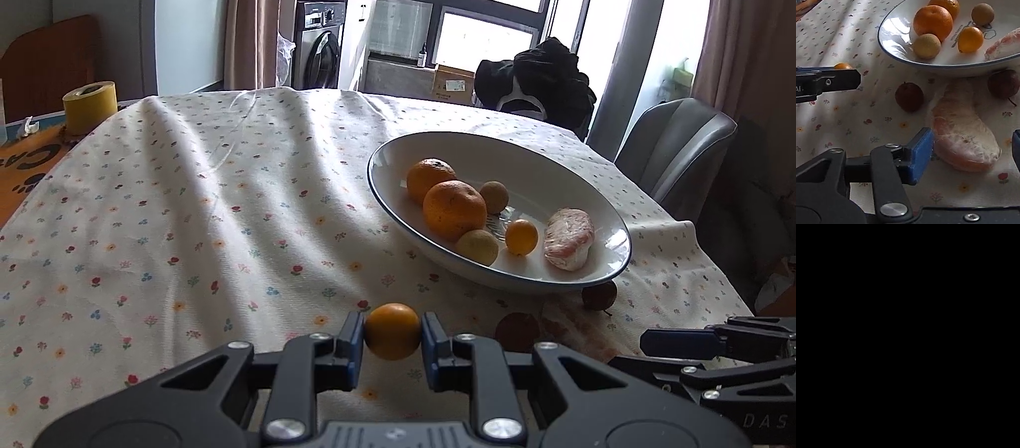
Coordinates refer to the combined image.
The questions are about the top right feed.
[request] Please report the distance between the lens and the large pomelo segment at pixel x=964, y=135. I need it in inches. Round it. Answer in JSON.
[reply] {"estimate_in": 7}
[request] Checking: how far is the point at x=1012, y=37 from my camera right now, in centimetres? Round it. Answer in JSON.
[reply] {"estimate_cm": 21}
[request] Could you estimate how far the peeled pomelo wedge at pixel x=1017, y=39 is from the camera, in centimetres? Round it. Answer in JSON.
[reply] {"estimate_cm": 20}
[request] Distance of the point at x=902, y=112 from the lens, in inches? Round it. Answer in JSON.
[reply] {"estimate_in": 9}
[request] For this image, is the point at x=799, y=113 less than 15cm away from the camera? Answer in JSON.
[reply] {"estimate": false}
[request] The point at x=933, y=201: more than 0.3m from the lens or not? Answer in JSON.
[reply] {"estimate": false}
